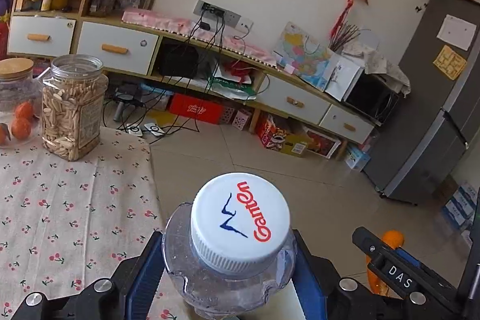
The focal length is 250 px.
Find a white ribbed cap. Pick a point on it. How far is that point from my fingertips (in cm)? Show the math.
Where the fingertips would meet: pixel (225, 240), depth ≈ 13.1 cm
White ribbed cap: pixel (241, 220), depth ≈ 8.6 cm
Forward = object depth - fingertip depth = 8.6 - 13.1 = -4.5 cm
Right of the fingertips ≈ 0.5 cm
Down from the fingertips ≈ -1.9 cm
Straight-line distance = √(forward² + right² + down²) = √((-4.5)² + 0.5² + (-1.9)²) = 4.9 cm
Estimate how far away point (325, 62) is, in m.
1.38
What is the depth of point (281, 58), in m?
1.34
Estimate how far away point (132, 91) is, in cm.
106.9
